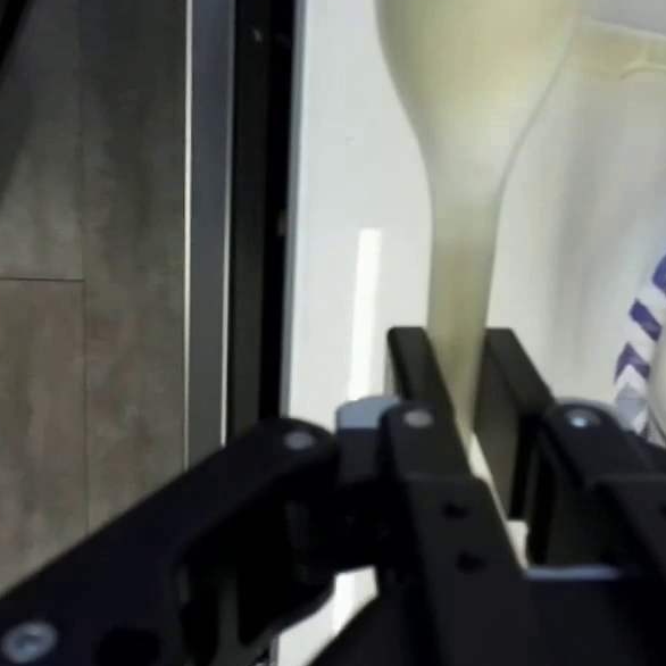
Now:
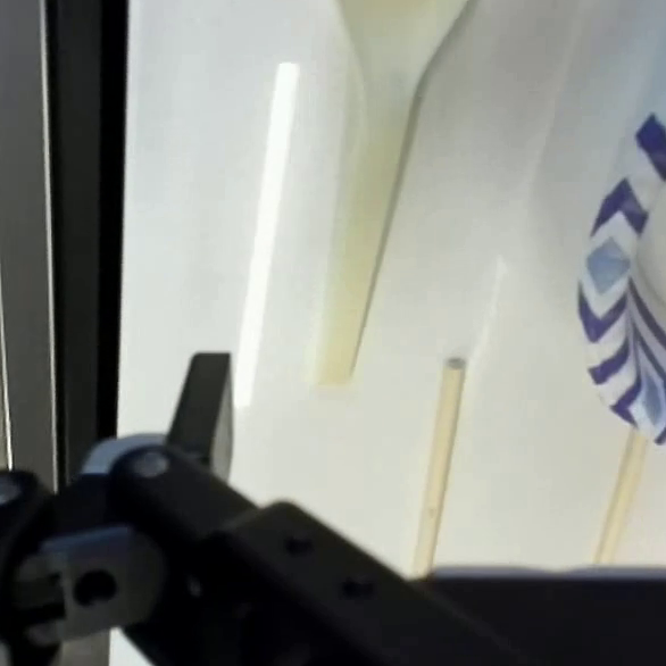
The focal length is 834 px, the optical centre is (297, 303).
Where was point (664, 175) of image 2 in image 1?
[654, 337]
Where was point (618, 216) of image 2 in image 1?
[629, 368]
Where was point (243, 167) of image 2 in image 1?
[366, 359]
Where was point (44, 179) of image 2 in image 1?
[216, 388]
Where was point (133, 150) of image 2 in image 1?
[293, 352]
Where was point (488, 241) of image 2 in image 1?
hidden
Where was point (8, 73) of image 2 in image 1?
[196, 315]
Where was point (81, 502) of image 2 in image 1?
on the gripper
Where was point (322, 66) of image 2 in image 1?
[415, 289]
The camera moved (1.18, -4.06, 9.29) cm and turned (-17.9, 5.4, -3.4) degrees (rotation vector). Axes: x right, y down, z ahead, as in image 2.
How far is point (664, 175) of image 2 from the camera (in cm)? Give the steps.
In image 1: (654, 337)
Lens distortion: small
Without the rotation = (654, 337) rotated by (17.9, -5.4, 3.4) degrees = (579, 93)
Shift in x = 579 − 664 = -85 px
Pixels from centre = 579 − 297 = 282 px
Depth = (focal length × move right − pixels from centre × move ahead) / shift = (834 × 1.18 − 282 × 9.29) / (-85) = (984.12 − 2619.78) / (-85) = -1635.66 / (-85) = 19.2 cm
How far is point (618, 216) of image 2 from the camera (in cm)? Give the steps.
In image 1: (629, 368)
Lens distortion: small
Without the rotation = (629, 368) rotated by (17.9, -5.4, 3.4) degrees = (550, 123)
Shift in y = 123 − 216 = -93 px
Pixels from centre = 123 − 303 = -180 px
Depth = (focal length × move down − pixels from centre × move ahead) / shift = (834 × (-4.06) − (-180) × 9.29) / (-93) = (-3386.04 − (-1672.2)) / (-93) = -1713.84 / (-93) = 18.4 cm
